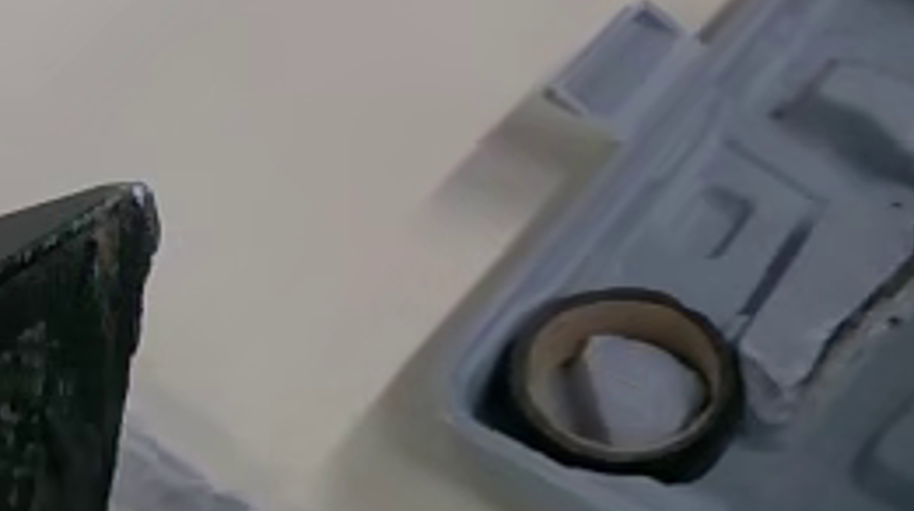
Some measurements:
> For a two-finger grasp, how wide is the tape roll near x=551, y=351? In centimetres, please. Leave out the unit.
4.3
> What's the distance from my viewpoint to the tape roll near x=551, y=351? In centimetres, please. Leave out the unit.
26.0
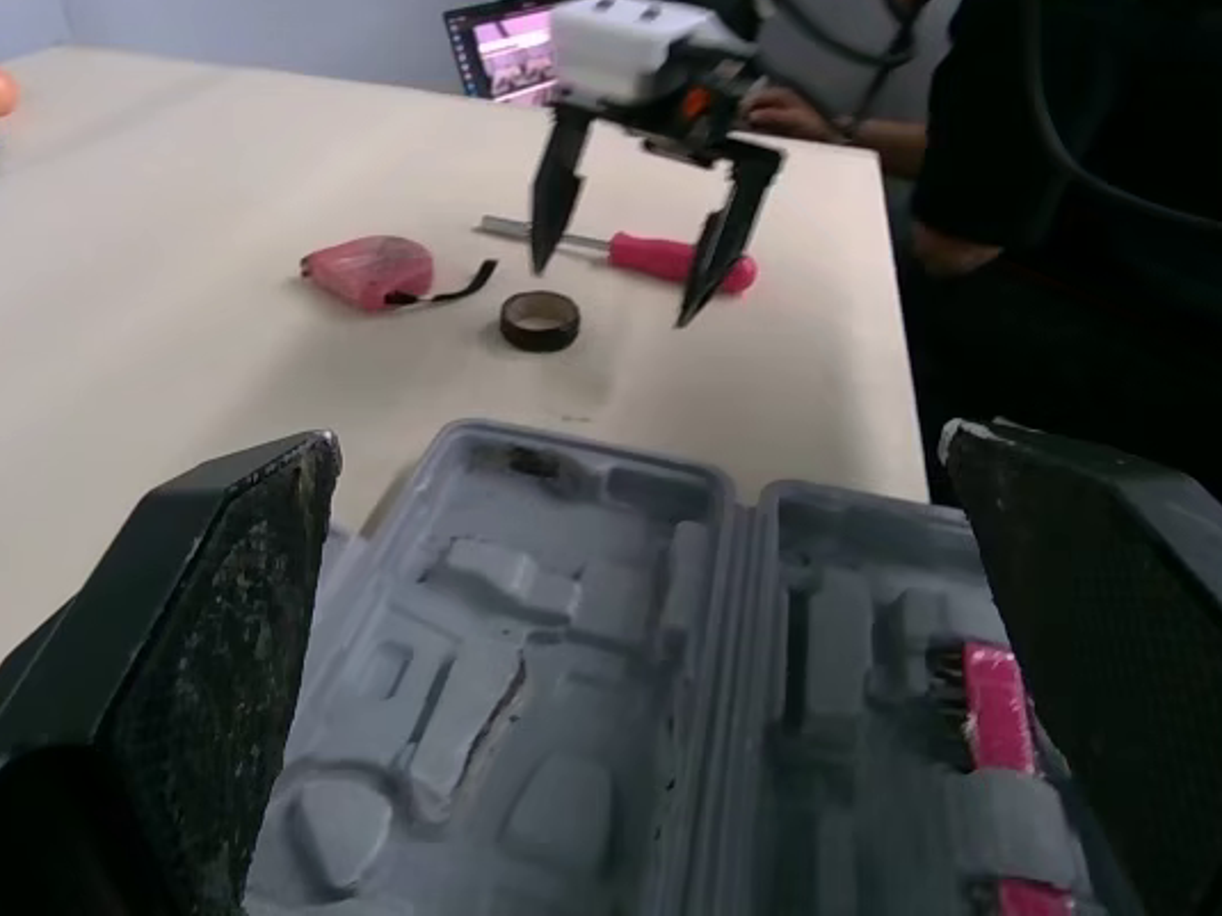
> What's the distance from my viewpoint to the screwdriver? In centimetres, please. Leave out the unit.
52.1
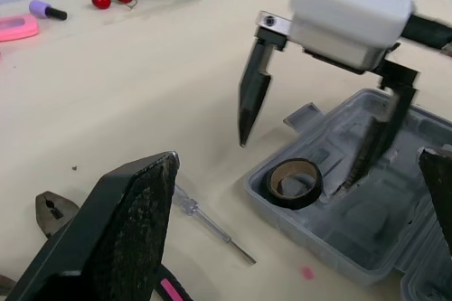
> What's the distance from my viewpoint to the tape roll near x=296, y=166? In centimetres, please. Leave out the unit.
28.9
